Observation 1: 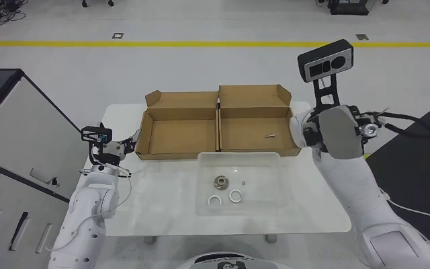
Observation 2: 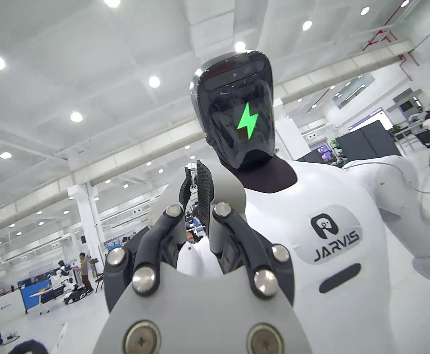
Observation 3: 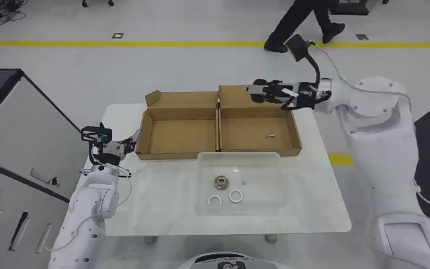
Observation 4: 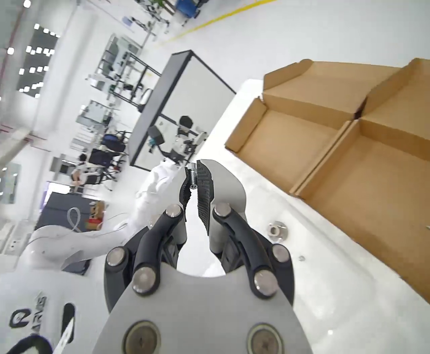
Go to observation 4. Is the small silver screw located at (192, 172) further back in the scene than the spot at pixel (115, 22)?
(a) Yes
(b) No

b

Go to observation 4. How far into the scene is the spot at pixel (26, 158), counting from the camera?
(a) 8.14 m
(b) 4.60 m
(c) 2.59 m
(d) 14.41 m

b

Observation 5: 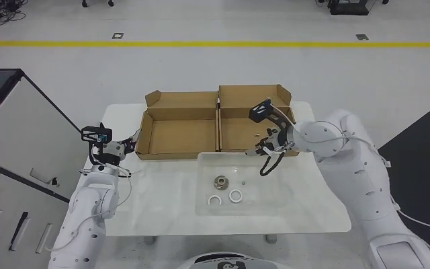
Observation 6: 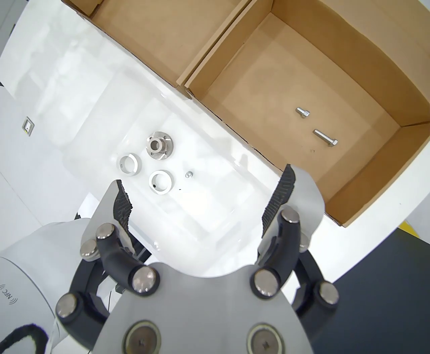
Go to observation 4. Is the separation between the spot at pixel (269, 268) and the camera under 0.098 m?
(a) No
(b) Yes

b

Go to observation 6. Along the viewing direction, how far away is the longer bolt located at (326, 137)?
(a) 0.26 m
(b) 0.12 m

a

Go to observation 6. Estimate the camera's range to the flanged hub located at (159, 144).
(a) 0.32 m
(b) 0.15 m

a

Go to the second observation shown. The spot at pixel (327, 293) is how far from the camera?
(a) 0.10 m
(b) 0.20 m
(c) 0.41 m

b

